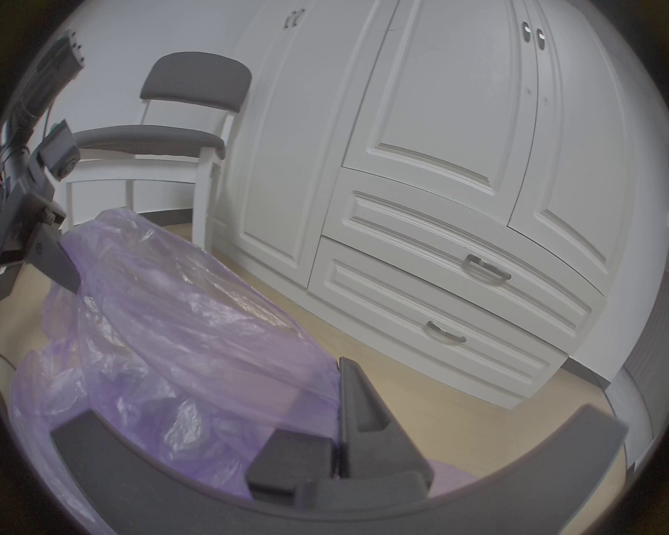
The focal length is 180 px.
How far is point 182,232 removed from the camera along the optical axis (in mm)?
804

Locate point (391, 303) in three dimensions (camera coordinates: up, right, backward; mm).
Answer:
(-90, 144, -442)

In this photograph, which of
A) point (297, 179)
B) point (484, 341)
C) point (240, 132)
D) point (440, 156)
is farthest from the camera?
point (240, 132)

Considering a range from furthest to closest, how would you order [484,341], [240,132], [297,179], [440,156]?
[240,132] > [297,179] > [484,341] > [440,156]

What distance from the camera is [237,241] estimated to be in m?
0.668

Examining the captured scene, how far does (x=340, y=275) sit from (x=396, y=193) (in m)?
0.250

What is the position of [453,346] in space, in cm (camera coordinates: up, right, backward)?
(-19.9, 30.4, -39.0)

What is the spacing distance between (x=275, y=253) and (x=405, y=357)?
51.8 centimetres

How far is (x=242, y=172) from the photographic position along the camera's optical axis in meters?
0.572

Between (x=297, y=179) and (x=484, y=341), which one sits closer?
(x=484, y=341)

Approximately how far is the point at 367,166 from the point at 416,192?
12.8cm

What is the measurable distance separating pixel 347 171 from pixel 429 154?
190 millimetres

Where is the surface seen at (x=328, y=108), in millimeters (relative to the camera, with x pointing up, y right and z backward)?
(421, -15, -380)

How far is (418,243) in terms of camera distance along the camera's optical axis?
1.230ft

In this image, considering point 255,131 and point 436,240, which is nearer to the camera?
point 436,240

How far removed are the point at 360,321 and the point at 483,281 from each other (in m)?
0.333

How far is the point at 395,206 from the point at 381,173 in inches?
3.21

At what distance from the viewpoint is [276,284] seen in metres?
0.630

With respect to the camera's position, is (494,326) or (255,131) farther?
(255,131)

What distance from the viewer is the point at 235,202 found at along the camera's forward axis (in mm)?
623

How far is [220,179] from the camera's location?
63.9cm

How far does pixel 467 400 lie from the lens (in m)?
0.381

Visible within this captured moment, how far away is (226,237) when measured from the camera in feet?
2.298
